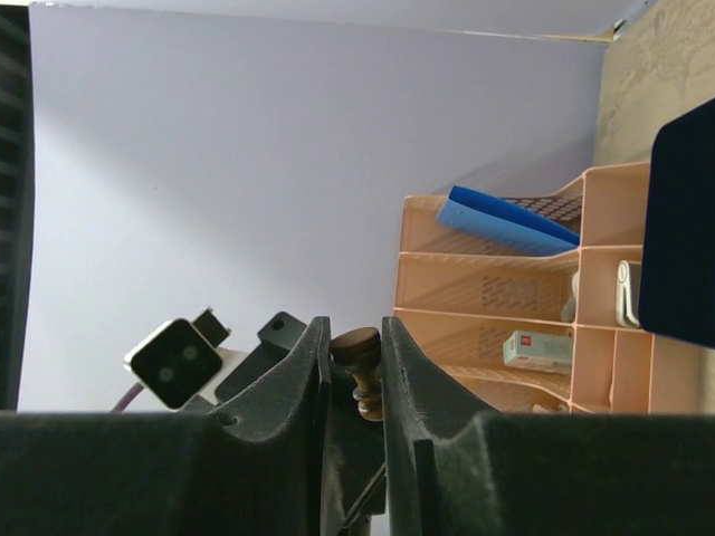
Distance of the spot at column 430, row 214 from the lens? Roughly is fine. 0.76 meters
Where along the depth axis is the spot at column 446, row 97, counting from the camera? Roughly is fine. 0.77 meters
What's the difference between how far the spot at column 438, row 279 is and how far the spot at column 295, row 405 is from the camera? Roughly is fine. 0.67 meters
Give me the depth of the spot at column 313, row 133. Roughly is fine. 0.78 meters
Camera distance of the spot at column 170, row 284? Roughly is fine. 0.80 meters
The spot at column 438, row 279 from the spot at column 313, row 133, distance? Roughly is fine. 0.31 meters
